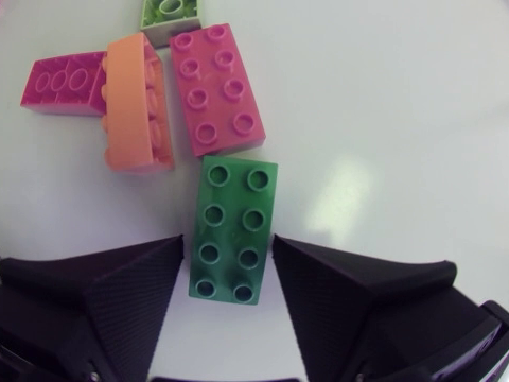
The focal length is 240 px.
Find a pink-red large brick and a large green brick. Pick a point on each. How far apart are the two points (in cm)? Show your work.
Pink-red large brick: pixel (217, 87), depth ≈ 10.0 cm
Large green brick: pixel (233, 229), depth ≈ 10.1 cm
Difference across the image ≈ 6.2 cm
Depth difference = 10.1 − 10.0 = 0.1 cm
Total distance = √(difference across the image² + depth difference²) = √(6.2² + 0.1²) = 6.2 cm
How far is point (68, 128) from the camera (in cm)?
12.3
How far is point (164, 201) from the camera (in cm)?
11.9
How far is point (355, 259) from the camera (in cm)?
6.5
